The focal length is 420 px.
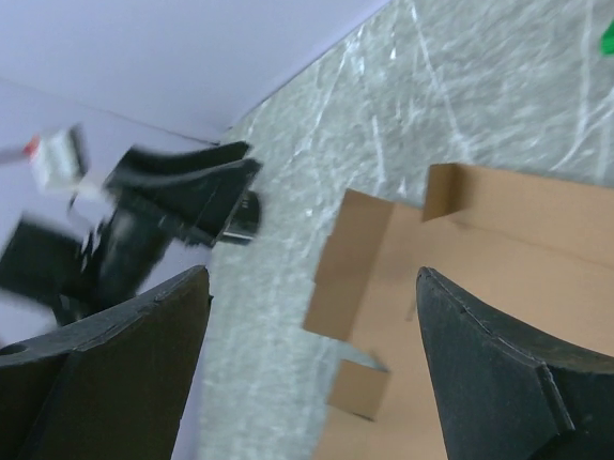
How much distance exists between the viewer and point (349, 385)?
0.466m

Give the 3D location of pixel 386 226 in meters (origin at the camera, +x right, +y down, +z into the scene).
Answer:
(0.095, -0.004, 0.499)

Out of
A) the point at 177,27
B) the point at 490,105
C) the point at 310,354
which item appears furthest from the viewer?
the point at 177,27

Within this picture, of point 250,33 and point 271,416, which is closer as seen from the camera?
point 271,416

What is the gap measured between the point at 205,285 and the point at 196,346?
21 millimetres

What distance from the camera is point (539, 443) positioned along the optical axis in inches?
2.46

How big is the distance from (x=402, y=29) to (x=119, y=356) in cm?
57.8

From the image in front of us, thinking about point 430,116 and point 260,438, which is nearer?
point 430,116

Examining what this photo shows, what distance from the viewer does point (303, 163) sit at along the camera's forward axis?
681 mm

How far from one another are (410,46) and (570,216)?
1.020ft

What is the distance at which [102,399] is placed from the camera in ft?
0.267

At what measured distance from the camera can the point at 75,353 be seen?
0.248 ft

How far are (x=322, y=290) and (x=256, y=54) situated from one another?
1.475ft

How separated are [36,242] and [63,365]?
1.134ft

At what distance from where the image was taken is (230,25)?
0.657m

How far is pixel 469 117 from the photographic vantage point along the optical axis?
0.448m

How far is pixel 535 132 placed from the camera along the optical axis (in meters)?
0.386

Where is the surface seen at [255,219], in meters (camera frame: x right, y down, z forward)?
(-0.090, -0.018, 0.739)

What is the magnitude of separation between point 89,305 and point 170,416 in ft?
1.050

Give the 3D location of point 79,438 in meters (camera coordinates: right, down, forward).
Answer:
(-0.040, 0.036, 0.075)

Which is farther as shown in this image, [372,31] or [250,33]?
[250,33]

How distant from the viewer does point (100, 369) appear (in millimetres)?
81

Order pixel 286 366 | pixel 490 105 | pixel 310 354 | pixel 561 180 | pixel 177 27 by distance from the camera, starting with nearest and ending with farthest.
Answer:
pixel 561 180 → pixel 490 105 → pixel 310 354 → pixel 286 366 → pixel 177 27
